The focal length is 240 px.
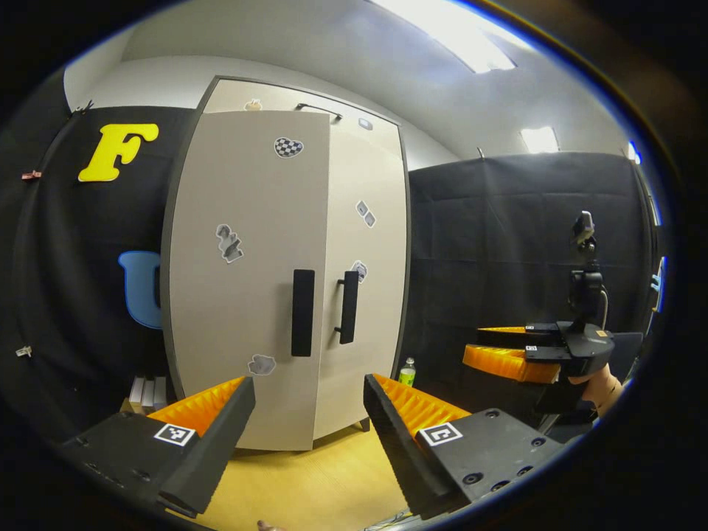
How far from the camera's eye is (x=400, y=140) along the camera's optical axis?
2.076ft

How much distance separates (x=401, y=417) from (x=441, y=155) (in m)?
2.864

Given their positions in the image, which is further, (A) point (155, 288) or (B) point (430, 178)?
(B) point (430, 178)

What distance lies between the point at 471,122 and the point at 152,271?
2854mm

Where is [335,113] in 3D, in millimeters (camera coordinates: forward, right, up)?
(498, -26, 452)

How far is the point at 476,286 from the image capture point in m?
1.074

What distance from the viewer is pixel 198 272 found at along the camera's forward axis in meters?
0.272

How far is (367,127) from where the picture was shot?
56.3 cm

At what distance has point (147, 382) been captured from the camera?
37.4 centimetres

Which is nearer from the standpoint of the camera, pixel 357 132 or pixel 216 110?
pixel 216 110

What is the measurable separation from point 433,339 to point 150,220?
1.486 metres

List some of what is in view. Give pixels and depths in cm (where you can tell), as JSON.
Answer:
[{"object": "small green bottle", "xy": [406, 371], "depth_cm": 87.2}, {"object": "beige shoe cabinet", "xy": [281, 258]}]

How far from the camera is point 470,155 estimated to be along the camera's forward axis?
2.439m

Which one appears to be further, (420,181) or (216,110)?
(420,181)

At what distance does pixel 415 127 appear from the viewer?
207.4 cm

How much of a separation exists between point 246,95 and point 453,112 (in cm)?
221.1

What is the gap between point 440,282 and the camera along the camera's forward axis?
1.226 m

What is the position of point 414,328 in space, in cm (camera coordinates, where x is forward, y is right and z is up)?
(130.0, 36.4, -40.8)
